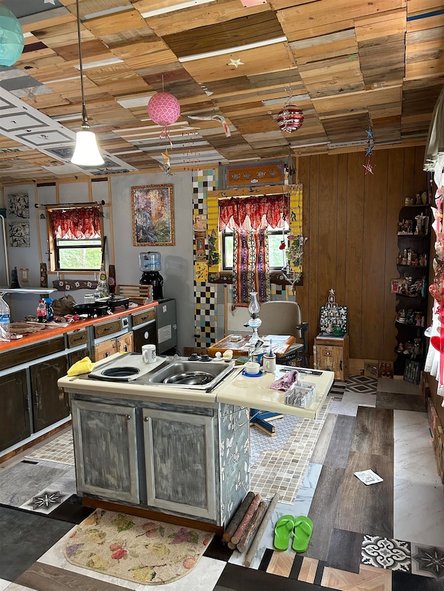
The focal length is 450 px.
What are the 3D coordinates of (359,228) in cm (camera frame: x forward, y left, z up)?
(570, -175, 85)

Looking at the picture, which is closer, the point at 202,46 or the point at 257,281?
the point at 202,46

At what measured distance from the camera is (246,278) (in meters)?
6.23

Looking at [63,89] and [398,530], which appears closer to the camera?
[398,530]

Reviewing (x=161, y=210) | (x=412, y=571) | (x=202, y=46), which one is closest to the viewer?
(x=412, y=571)

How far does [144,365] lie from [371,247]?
143 inches

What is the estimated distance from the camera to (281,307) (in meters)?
5.48

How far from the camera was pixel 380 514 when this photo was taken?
2979mm

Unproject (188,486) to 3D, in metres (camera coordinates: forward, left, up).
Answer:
(2.75, 0.21, -1.17)

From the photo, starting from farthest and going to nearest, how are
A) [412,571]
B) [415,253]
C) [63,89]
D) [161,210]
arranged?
[161,210] → [415,253] → [63,89] → [412,571]

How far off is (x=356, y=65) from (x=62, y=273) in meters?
5.40

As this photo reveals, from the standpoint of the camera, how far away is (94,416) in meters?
2.96

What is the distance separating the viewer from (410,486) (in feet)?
10.9

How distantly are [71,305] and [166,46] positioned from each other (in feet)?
9.41

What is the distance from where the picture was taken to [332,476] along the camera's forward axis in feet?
11.4

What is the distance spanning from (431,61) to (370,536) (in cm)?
356

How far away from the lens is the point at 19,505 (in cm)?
318

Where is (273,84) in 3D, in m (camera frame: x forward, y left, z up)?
(4.11, -0.47, 1.93)

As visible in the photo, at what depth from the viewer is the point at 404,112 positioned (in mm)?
4570

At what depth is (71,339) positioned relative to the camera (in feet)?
14.7

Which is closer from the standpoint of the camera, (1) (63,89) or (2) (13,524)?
(2) (13,524)

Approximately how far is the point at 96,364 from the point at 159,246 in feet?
12.2

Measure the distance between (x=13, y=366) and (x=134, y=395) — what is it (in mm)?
1568
